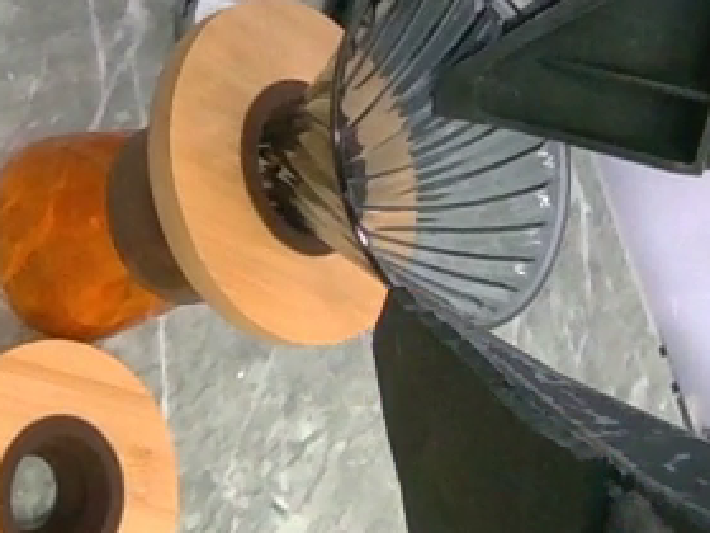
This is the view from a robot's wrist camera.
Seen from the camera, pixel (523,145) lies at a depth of 36.5 cm.
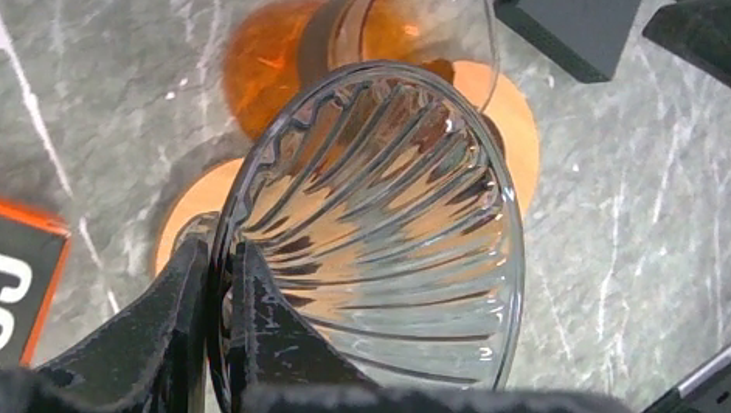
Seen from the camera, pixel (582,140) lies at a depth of 52.4 cm.
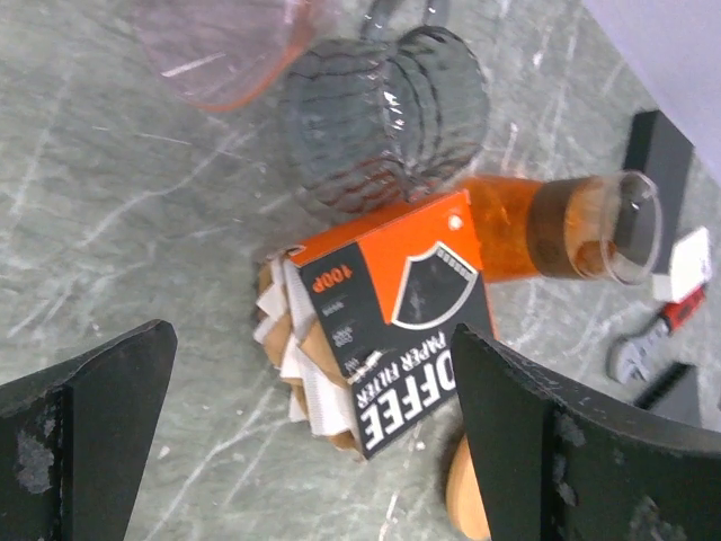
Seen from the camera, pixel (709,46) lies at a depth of 50.4 cm.
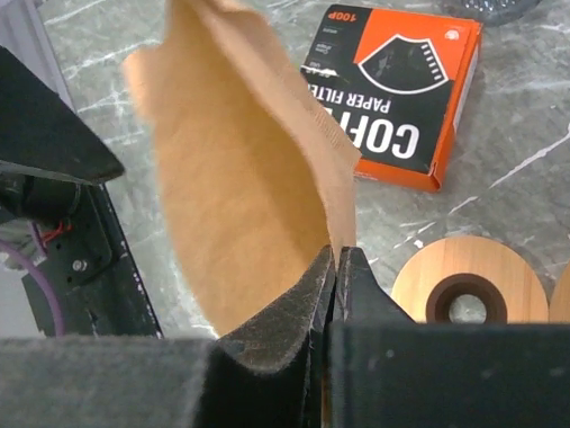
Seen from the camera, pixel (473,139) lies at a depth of 40.3 cm.
